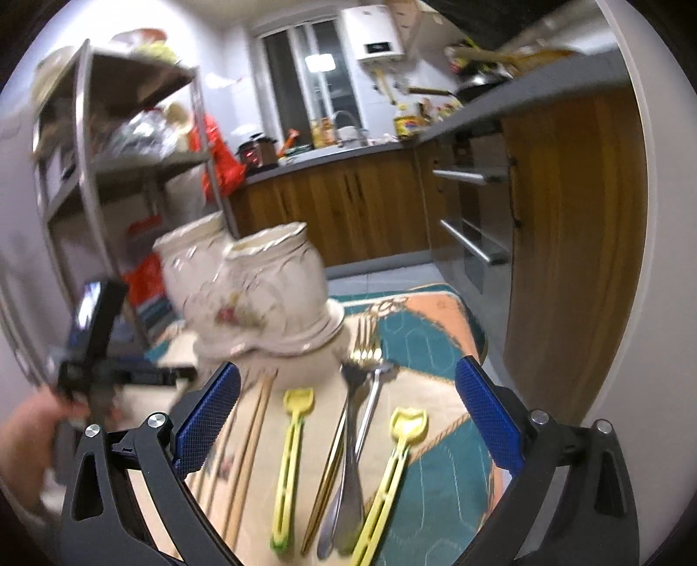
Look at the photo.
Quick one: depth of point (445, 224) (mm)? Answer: 987
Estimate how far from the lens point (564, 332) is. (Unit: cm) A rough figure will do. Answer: 36
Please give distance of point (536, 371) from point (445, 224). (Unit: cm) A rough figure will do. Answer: 67
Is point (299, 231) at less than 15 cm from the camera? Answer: No.
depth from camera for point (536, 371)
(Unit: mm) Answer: 474
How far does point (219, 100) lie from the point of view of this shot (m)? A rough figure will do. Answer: 1.48
